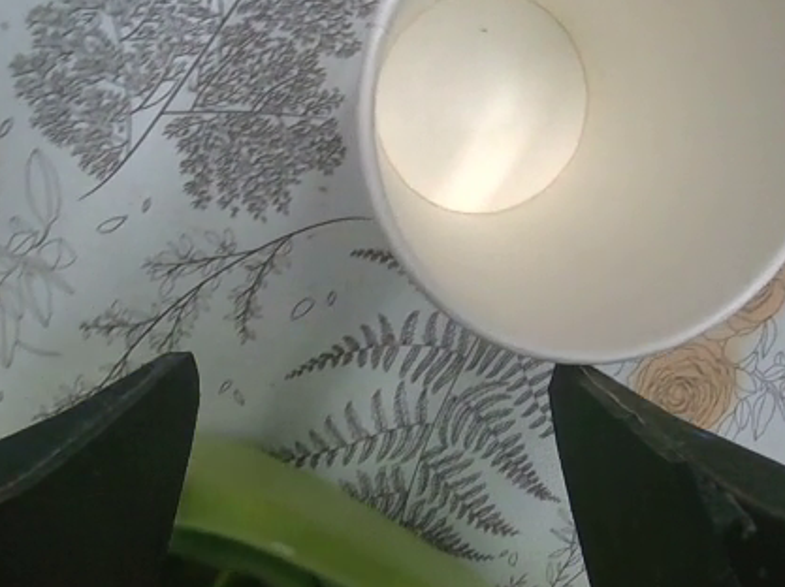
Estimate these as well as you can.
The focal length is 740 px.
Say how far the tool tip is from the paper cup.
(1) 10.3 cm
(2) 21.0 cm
1
